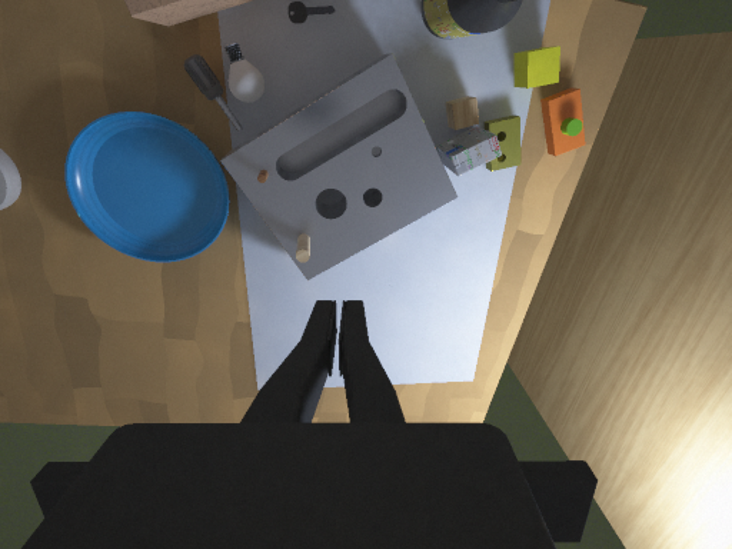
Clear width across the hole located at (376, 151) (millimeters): 12
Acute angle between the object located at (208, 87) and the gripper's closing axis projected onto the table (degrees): 60
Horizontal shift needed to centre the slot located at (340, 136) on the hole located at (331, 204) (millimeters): 78
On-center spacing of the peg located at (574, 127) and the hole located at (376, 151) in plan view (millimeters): 247
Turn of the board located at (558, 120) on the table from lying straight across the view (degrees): 70
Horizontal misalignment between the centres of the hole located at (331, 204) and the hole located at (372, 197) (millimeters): 50
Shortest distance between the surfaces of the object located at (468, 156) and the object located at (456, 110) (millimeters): 8
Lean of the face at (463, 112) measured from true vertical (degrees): 90
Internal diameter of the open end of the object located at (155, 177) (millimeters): 178
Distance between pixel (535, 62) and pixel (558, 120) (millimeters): 84
